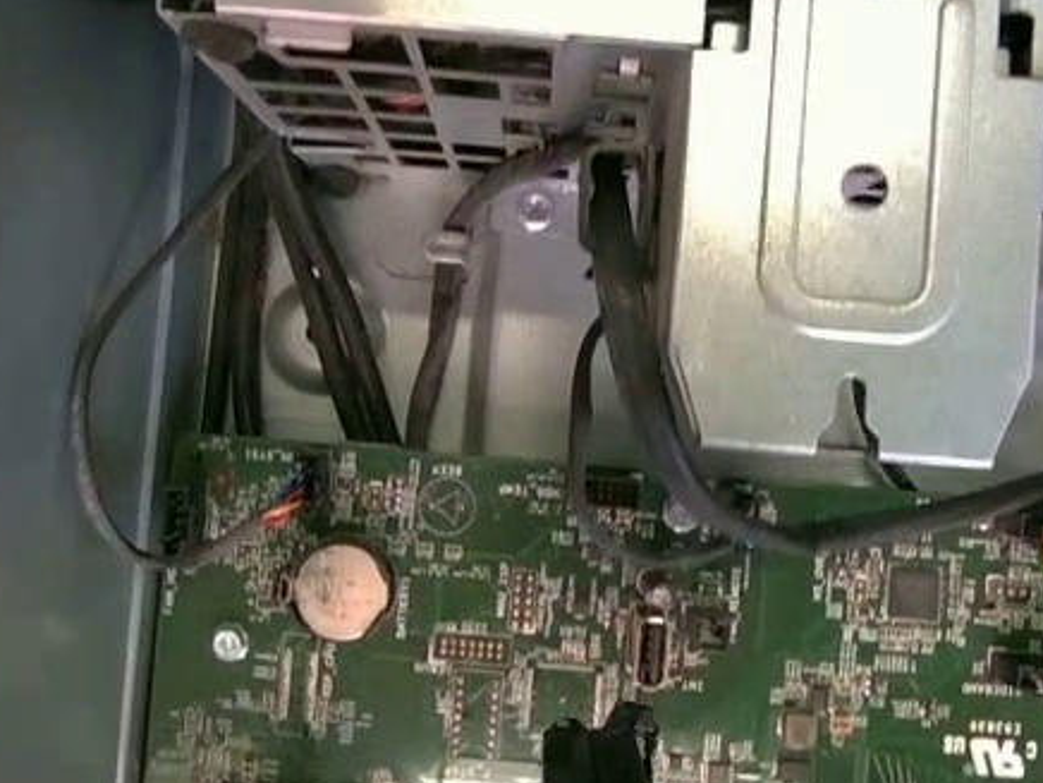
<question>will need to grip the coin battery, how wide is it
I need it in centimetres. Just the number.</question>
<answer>2.0</answer>
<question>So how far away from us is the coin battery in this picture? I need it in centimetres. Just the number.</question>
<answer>19.9</answer>
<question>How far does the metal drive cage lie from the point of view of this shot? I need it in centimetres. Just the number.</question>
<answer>12.6</answer>
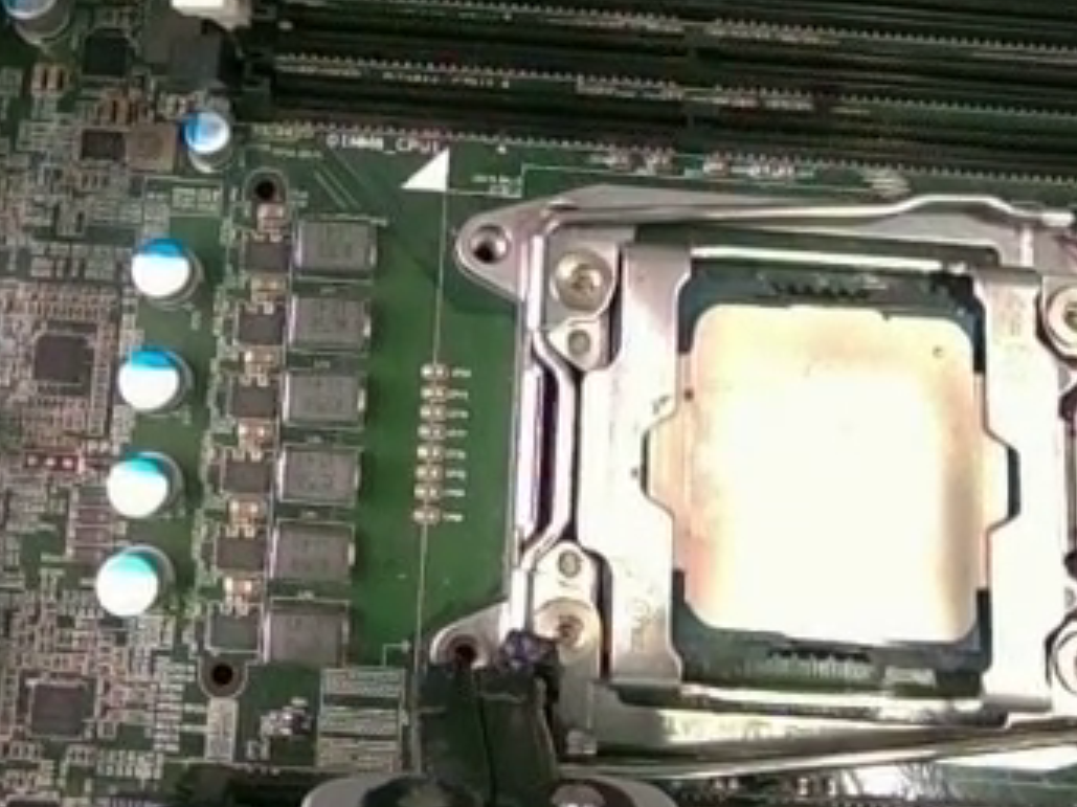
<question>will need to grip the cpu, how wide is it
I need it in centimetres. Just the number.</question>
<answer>4.7</answer>
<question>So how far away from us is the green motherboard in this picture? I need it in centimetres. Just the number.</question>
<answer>16.8</answer>
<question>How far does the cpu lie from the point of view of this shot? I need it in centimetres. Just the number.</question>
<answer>16.6</answer>
